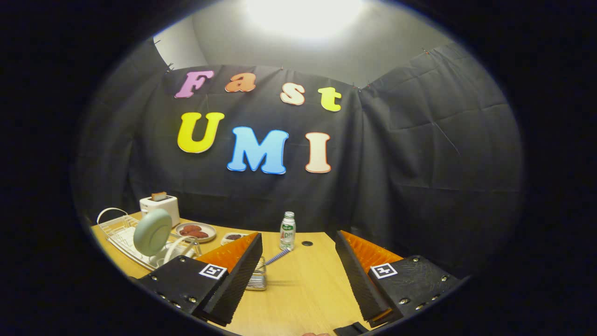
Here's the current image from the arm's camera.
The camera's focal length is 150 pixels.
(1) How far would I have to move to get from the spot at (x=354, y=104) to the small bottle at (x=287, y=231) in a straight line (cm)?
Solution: 115.4
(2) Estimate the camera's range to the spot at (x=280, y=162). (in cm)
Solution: 92.8
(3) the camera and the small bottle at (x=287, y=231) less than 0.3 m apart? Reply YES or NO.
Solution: NO
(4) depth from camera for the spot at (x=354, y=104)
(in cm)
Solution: 107.9
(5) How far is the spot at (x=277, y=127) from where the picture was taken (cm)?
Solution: 93.5
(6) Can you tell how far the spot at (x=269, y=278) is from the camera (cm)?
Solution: 34.5
